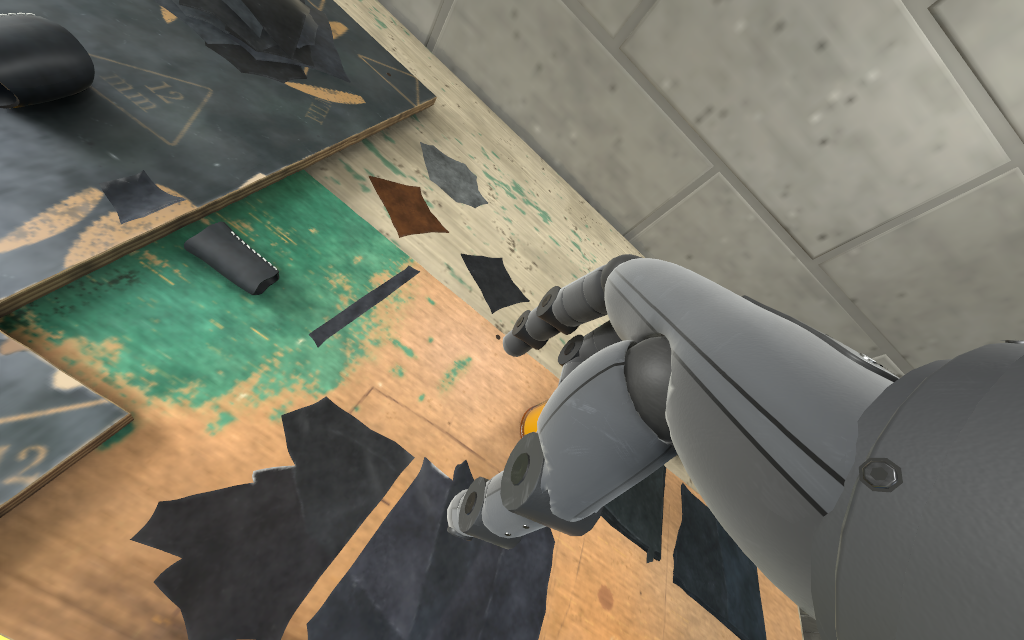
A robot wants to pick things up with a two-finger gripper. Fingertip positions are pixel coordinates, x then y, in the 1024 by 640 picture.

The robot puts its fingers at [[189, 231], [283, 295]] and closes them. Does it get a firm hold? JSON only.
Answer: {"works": true}

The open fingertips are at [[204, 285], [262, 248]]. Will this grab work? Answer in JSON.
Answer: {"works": true}

